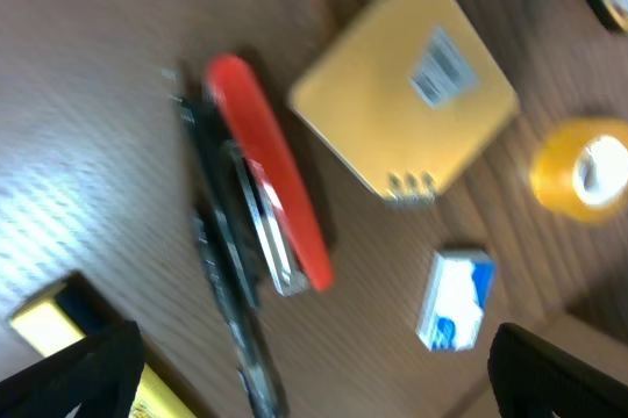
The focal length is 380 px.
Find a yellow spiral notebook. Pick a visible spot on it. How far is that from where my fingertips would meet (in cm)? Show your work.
Where the fingertips would meet: pixel (309, 342), depth ≈ 9.5 cm
Yellow spiral notebook: pixel (405, 98), depth ≈ 16.2 cm
Forward = object depth − fingertip depth = 16.2 − 9.5 = 6.7 cm
Right of the fingertips ≈ 4.0 cm
Down from the fingertips ≈ -8.1 cm
Straight-line distance = √(forward² + right² + down²) = √(6.7² + 4.0² + (-8.1)²) = 11.2 cm
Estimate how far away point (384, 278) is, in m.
0.200
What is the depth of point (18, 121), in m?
0.135
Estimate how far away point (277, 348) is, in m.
0.194
